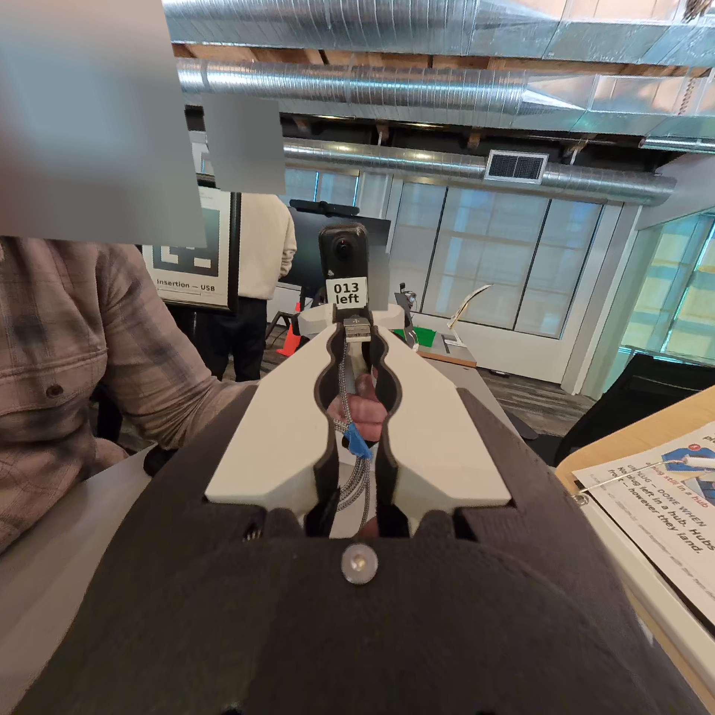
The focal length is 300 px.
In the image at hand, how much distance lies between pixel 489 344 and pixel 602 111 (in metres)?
3.065

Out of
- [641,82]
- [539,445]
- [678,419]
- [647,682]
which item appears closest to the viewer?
[647,682]

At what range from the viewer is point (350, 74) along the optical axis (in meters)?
2.728

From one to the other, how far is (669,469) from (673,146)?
13.487 feet

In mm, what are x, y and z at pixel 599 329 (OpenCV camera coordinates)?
(3491, -411, 4330)

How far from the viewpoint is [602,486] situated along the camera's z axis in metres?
0.231

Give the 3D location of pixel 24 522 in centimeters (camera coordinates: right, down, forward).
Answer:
(-32.5, 16.1, 29.3)

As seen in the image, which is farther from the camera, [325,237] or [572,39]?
[572,39]

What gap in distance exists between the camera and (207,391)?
0.437 meters

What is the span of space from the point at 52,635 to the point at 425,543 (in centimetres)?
36.0

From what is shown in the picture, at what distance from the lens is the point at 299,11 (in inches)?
83.29

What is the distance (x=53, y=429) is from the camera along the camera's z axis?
0.321 meters

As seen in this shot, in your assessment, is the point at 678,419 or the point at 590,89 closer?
the point at 678,419

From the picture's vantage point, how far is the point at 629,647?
44 mm

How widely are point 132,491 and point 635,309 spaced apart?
5984mm

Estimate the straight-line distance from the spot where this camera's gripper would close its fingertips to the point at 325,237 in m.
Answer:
0.151

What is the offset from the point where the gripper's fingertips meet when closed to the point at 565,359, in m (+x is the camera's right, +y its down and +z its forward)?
(3.300, 0.053, 4.616)

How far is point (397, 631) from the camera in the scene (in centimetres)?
4.3

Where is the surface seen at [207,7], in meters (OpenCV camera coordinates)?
(-1.094, -2.563, 2.195)

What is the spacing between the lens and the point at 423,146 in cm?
433.4

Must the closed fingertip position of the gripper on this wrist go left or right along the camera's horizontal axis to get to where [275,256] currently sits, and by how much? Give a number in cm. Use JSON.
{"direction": "left", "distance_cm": 39.3}

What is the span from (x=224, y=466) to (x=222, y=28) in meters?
3.609

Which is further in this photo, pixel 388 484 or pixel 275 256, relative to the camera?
pixel 275 256

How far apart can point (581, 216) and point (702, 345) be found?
2.528 m

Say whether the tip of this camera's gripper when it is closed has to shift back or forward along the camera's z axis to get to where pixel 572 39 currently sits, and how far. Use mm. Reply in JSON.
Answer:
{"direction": "forward", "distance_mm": 1834}

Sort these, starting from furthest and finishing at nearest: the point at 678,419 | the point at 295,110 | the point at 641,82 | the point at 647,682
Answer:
1. the point at 295,110
2. the point at 641,82
3. the point at 678,419
4. the point at 647,682

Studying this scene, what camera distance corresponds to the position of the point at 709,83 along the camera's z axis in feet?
7.532
